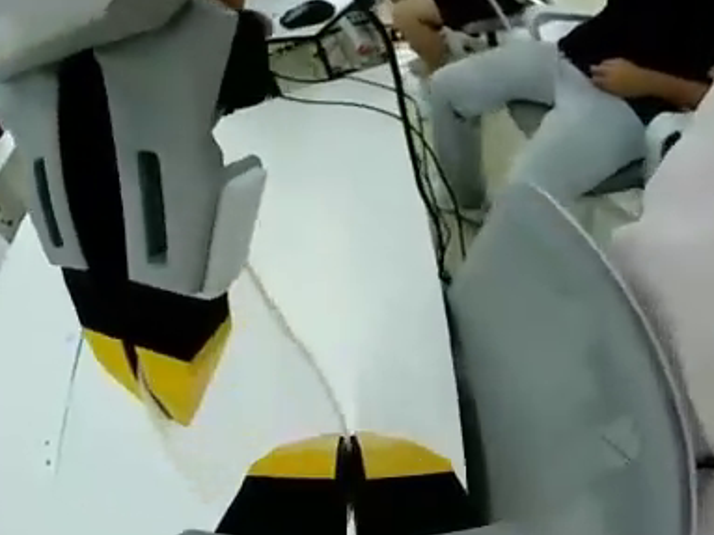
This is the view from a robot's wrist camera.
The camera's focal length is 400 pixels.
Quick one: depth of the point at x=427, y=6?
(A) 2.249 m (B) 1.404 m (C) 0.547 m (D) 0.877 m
(B)
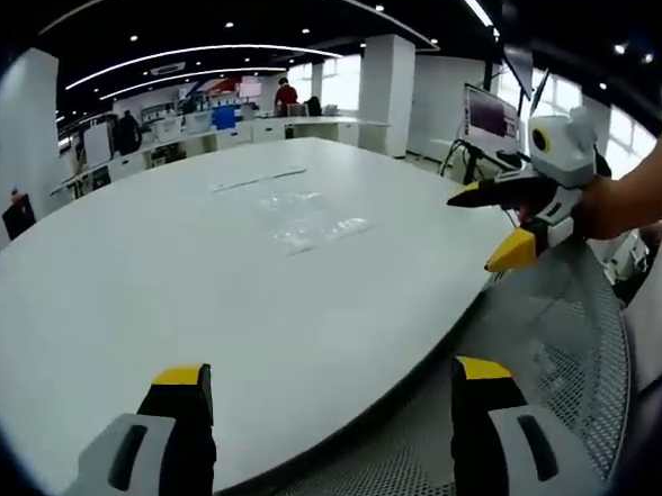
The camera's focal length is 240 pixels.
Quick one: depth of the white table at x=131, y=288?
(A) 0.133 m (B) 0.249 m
(B)
